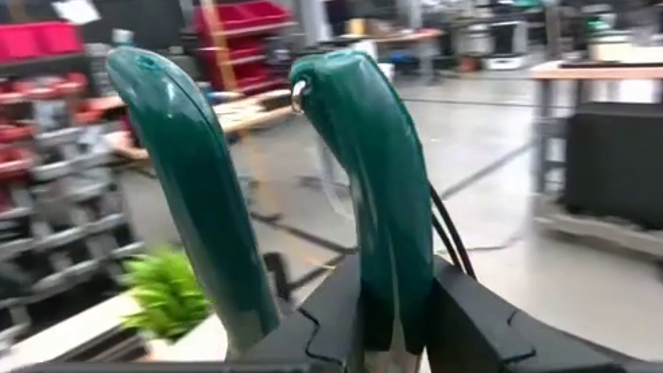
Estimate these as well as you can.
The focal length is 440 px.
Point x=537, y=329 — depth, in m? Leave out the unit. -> 0.065
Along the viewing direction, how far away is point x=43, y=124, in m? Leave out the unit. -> 1.828
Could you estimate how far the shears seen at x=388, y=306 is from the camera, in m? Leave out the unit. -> 0.087
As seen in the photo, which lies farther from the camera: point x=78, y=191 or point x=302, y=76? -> point x=78, y=191
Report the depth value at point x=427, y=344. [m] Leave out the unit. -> 0.091
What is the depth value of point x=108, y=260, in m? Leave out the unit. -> 2.086
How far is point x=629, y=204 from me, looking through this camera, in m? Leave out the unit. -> 2.000
